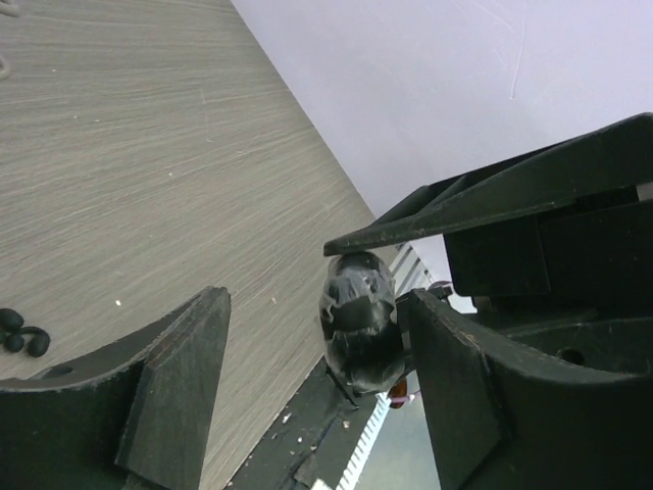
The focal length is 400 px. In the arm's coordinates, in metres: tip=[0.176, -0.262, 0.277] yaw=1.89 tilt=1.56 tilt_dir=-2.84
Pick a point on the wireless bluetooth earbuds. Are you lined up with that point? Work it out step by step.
Wireless bluetooth earbuds: pixel (22, 331)
Spot straight below the gripper: (318, 296)
Gap right in the picture ≈ -0.062 m
Gap up in the picture ≈ 0.057 m, after correcting for the viewing angle (in raw pixels, the point is below the landing spot)
Picture right, in the arm's axes = (cos(yaw), sin(yaw)) = (cos(1.89), sin(1.89)) = (-0.314, 0.949)
Picture up, in the arm's axes = (-sin(yaw), cos(yaw)) = (-0.949, -0.314)
Move = gap right × picture right + gap up × picture up = -0.062 × (-0.314, 0.949) + 0.057 × (-0.949, -0.314) = (-0.035, -0.077) m
Target = tip + move = (0.176, -0.262) + (-0.035, -0.077) = (0.141, -0.339) m
Distance to move = √((-0.035)² + (-0.077)²) = 0.085 m
Lined up (within 0.02 m)? 0.085 ≥ 0.02, so no
